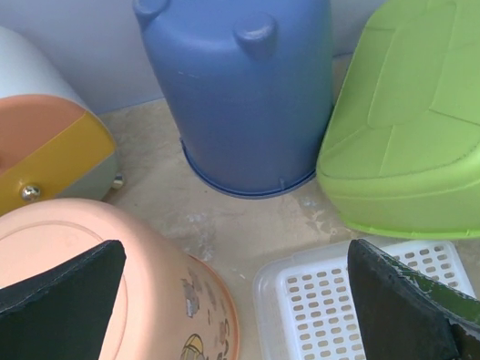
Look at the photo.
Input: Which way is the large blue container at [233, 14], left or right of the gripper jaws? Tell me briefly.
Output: Left, judging by the image.
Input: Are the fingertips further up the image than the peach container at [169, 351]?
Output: Yes.
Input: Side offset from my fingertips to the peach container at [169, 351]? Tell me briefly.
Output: Estimate: 5.6 cm left.
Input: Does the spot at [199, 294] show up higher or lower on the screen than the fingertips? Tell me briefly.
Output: The spot at [199, 294] is lower in the picture.
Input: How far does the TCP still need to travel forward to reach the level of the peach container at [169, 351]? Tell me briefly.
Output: 1.7 cm along the approach axis.
